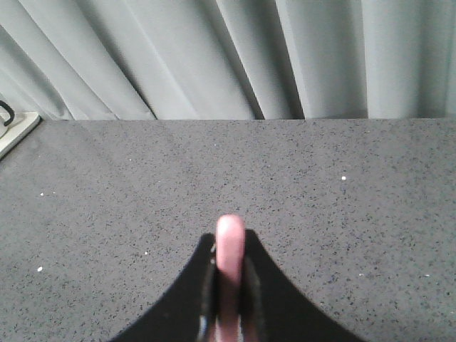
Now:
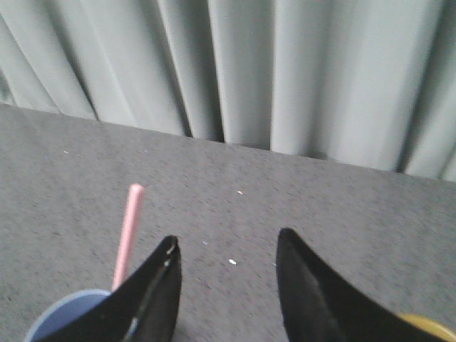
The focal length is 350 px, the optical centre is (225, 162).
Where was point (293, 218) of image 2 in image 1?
[430, 203]
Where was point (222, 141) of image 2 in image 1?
[302, 118]
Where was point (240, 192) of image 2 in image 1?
[344, 178]
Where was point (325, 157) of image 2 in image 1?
[444, 115]
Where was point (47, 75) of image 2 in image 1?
[96, 79]
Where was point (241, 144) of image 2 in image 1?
[327, 117]
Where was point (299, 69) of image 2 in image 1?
[407, 0]
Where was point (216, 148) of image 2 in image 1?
[297, 127]
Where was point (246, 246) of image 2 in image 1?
[371, 249]
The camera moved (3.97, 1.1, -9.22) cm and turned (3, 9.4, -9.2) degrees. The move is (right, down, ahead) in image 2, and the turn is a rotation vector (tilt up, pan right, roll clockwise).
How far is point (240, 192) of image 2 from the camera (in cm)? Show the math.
In image 1: (344, 178)
Lens distortion: small
With the camera's turn undone = (344, 178) rotated by (-3, -9.4, 9.2) degrees = (278, 209)
Shift in x = 278 - 240 = 38 px
Pixels from centre = 278 - 225 = 53 px
Depth = (focal length × move right - pixels from centre × move ahead) / shift = (350 × 3.97 - 53 × (-9.22)) / 38 = (1389.5 - (-488.66)) / 38 = 1878.16 / 38 = 49.4 cm
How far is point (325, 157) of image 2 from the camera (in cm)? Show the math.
In image 1: (444, 115)
Lens distortion: small
With the camera's turn undone = (444, 115) rotated by (-3, -9.4, 9.2) degrees = (373, 165)
Shift in x = 373 - 325 = 48 px
Pixels from centre = 373 - 225 = 148 px
Depth = (focal length × move right - pixels from centre × move ahead) / shift = (350 × 3.97 - 148 × (-9.22)) / 48 = (1389.5 - (-1364.56)) / 48 = 2754.06 / 48 = 57.4 cm
